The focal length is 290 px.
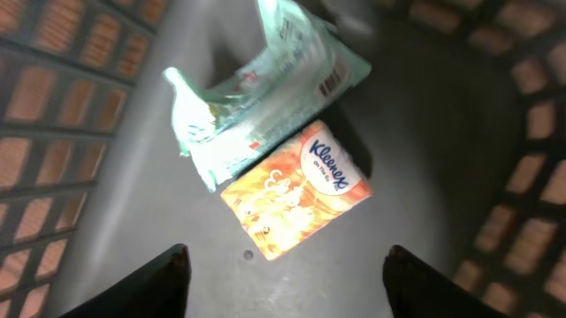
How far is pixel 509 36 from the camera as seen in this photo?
0.139 meters

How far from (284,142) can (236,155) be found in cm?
2.8

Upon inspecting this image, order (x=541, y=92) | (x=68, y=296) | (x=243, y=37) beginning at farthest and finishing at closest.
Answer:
1. (x=68, y=296)
2. (x=243, y=37)
3. (x=541, y=92)

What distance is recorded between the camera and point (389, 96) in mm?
174

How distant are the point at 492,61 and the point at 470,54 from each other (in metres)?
0.012

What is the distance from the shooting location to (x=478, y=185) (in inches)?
6.64

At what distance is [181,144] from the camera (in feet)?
0.547

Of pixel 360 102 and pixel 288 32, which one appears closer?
pixel 288 32

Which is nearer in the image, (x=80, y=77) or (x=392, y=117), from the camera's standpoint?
(x=80, y=77)

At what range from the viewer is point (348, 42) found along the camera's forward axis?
0.176 meters

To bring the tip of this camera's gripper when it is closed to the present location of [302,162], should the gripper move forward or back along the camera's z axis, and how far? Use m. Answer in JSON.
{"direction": "forward", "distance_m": 0.059}

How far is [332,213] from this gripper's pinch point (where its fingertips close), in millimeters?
67

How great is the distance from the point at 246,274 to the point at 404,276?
0.137 metres

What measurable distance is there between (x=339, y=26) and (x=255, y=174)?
104 mm

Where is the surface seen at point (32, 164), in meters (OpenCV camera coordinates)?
(-0.130, 0.003, 0.146)

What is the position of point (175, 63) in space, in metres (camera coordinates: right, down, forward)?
(-0.074, -0.065, 0.191)

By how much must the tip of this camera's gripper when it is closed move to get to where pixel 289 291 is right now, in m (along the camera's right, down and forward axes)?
(0.004, 0.054, 0.095)

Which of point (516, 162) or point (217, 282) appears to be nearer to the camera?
point (516, 162)

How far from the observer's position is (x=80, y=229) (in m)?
0.198

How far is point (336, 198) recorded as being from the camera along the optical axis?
0.154 meters

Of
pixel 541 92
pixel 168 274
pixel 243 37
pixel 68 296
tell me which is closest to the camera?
pixel 168 274

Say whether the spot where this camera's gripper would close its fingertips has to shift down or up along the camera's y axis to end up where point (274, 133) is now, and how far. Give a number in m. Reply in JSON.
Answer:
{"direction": "up", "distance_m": 0.048}

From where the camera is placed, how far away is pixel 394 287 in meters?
0.087

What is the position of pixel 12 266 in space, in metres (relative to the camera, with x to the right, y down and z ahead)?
(-0.158, 0.062, 0.165)

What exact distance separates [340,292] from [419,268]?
0.407 feet

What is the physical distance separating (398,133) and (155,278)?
5.92 inches

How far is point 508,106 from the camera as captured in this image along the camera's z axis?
0.518 ft
